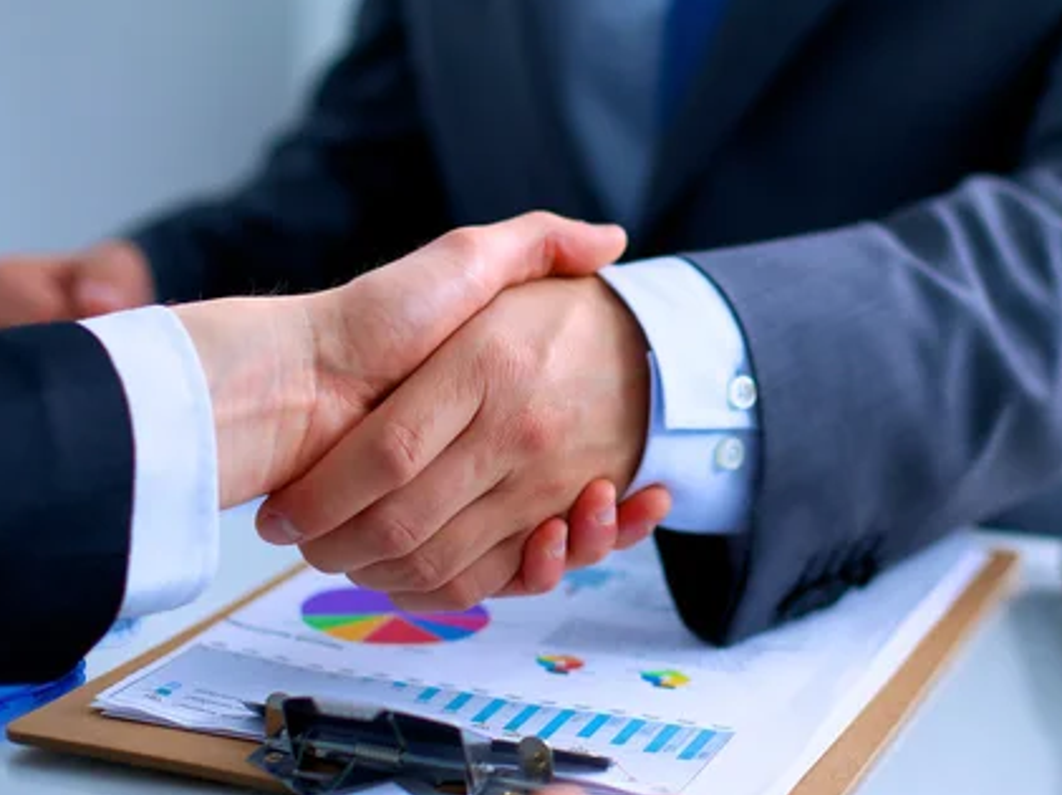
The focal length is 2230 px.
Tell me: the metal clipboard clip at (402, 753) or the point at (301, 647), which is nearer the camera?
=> the metal clipboard clip at (402, 753)
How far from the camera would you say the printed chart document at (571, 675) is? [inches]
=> 27.9 in
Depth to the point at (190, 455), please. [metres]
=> 0.618 m
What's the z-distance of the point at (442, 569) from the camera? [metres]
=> 0.708 m
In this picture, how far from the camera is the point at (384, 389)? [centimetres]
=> 69.8 cm
